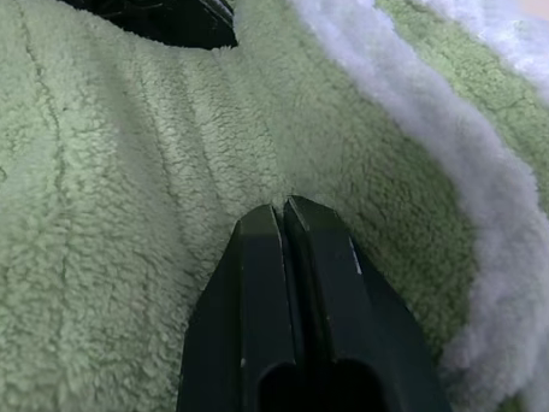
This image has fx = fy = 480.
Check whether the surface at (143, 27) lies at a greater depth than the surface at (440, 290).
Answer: yep
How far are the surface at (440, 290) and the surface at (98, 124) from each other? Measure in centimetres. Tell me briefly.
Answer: Best guess: 6.2 cm.
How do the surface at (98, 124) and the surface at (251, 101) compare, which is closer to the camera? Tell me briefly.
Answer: The surface at (98, 124), by the look of it.
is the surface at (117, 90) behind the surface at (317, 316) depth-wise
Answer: yep
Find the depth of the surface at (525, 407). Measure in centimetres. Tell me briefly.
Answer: Around 6.5 cm.
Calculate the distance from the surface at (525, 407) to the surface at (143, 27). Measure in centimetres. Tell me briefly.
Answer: Somewhere around 10.5 cm.
